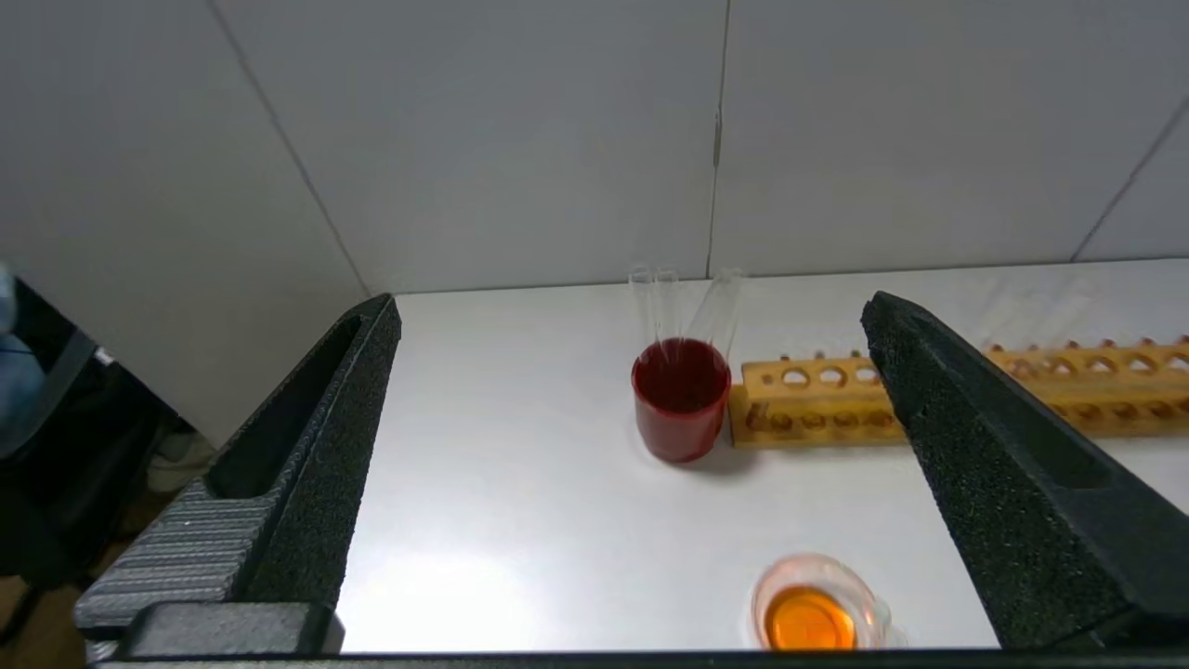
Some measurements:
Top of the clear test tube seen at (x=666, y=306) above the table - 8.7 cm
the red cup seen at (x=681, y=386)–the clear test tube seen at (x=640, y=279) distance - 18.5 cm
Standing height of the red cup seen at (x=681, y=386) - 8.6 cm
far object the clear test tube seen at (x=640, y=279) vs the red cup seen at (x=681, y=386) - The clear test tube
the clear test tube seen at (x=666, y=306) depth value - 66.9 cm
